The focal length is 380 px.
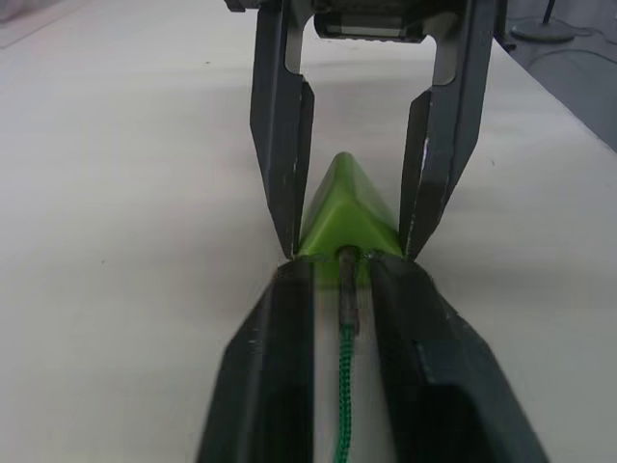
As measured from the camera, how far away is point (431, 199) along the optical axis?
0.332 feet

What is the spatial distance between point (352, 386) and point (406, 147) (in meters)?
0.067

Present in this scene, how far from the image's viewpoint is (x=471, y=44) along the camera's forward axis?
9.4 centimetres

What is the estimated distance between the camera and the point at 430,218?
0.339 feet

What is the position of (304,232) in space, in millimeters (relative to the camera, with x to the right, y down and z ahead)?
(-1, 1, 108)

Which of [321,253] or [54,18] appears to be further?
[54,18]

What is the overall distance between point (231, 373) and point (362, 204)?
54mm

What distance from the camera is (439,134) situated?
97 millimetres

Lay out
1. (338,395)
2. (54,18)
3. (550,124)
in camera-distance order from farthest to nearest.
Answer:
1. (54,18)
2. (550,124)
3. (338,395)

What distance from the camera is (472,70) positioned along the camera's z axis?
95 millimetres

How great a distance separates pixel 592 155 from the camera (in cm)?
16.2

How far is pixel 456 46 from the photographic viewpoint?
3.74 inches

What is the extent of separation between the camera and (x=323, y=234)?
100 millimetres

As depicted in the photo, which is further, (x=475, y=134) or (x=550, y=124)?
(x=550, y=124)

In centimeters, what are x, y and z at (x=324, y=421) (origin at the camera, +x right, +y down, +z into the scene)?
(0.4, 4.2, 8.4)

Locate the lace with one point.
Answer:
(343,404)

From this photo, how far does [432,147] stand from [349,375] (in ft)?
0.198

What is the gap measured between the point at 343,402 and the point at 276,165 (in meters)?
0.062
